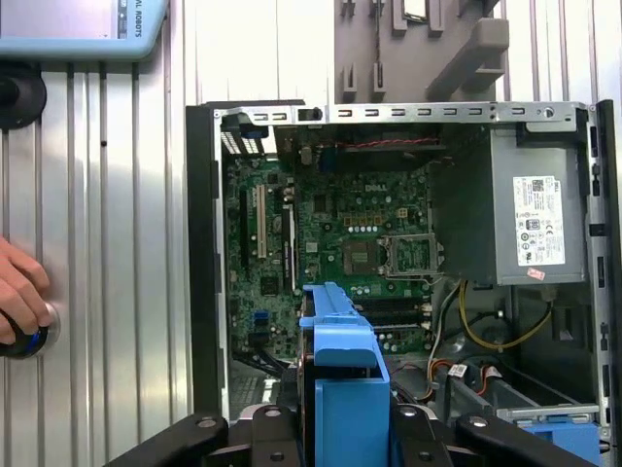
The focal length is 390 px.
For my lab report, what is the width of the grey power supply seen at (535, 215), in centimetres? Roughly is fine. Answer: 15 centimetres or so.
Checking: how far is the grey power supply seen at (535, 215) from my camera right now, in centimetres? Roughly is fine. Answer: About 33 centimetres.
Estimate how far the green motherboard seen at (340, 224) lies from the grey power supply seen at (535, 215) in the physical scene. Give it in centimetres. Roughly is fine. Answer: Roughly 21 centimetres.
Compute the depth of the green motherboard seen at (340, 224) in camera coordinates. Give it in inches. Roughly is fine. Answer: Depth: 18 inches.
